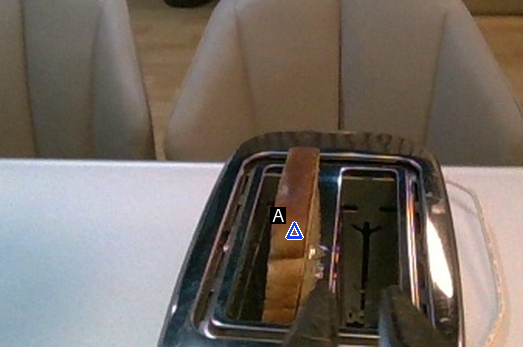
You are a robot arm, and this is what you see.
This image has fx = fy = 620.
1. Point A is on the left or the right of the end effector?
left
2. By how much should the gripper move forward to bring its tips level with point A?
190 mm from the fingertips.
